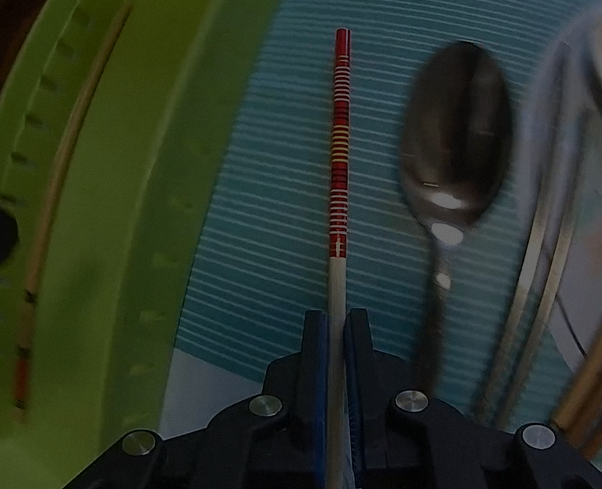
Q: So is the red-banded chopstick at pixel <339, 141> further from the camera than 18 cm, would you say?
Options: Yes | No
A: No
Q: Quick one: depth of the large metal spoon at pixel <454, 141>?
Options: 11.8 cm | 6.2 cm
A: 11.8 cm
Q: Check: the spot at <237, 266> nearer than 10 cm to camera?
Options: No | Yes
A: No
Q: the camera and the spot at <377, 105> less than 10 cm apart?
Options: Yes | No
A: No
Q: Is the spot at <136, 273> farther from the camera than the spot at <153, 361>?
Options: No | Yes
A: No
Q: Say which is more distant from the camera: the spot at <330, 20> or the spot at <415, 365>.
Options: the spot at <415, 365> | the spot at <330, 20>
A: the spot at <330, 20>
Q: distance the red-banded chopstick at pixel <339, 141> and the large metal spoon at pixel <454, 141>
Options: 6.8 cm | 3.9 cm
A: 3.9 cm
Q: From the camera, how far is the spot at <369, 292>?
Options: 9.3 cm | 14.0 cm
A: 14.0 cm
